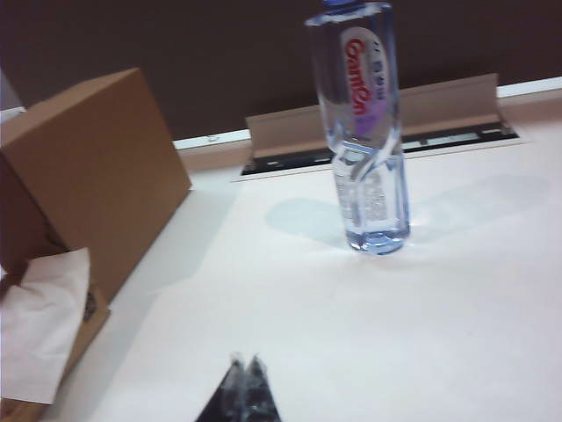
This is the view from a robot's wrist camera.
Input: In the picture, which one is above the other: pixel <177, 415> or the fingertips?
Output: the fingertips
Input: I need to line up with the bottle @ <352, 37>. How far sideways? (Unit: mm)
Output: right: 49
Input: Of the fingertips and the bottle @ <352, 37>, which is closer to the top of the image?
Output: the bottle @ <352, 37>
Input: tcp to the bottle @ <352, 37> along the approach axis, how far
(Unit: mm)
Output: 230
